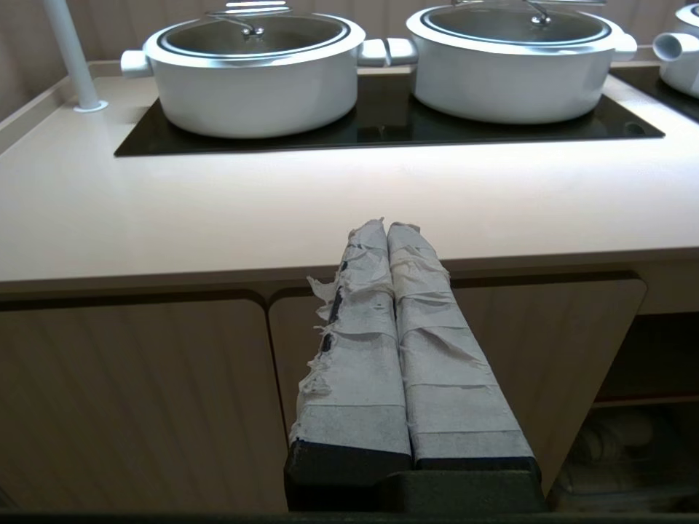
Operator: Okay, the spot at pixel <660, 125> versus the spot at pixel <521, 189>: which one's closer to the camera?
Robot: It looks like the spot at pixel <521, 189> is nearer.
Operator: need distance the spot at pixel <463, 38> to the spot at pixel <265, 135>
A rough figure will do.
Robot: That's roughly 33 centimetres.
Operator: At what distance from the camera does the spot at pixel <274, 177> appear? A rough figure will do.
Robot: It's 63 centimetres away.
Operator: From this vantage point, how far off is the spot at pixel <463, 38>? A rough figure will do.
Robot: Roughly 72 centimetres from the viewpoint.
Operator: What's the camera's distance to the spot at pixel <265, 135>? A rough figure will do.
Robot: The spot at pixel <265, 135> sits about 71 centimetres away.
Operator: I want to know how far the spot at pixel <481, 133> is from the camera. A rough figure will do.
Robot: 74 centimetres from the camera.
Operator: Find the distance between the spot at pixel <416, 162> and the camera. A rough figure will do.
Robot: It's 66 centimetres away.
